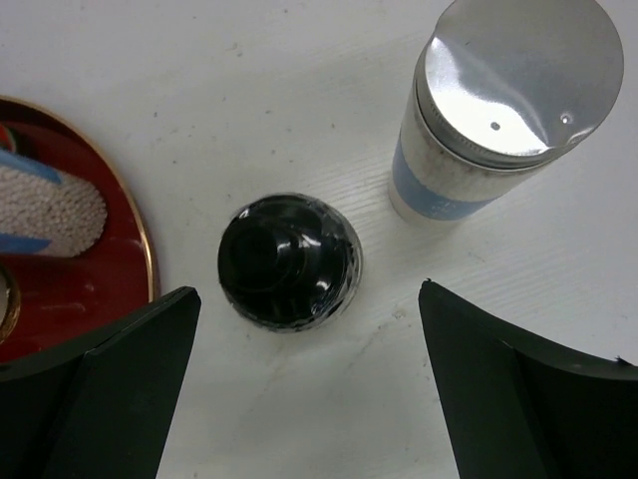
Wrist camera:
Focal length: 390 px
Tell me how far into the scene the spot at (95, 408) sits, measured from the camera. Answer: 8.2cm
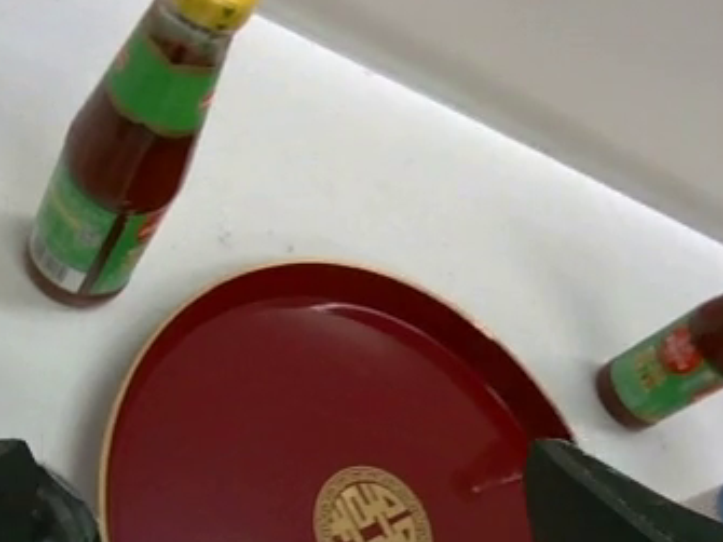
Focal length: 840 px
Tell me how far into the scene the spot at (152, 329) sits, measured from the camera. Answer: 42.6cm
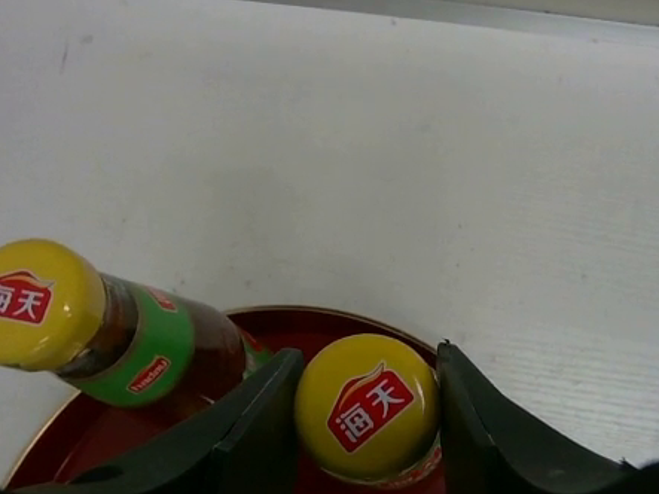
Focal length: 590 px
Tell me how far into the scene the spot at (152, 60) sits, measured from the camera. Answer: 41.9cm
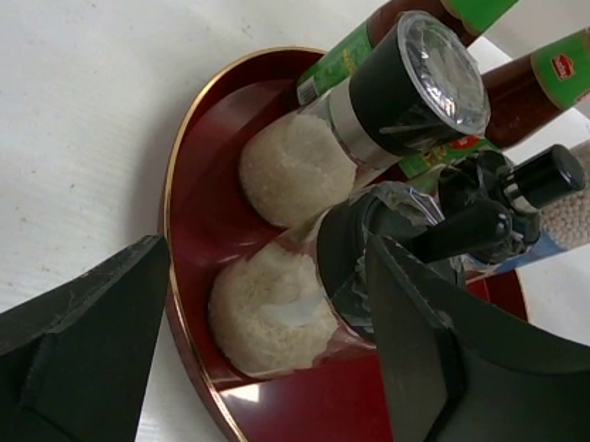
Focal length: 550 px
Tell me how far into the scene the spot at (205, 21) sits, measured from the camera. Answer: 35.7cm
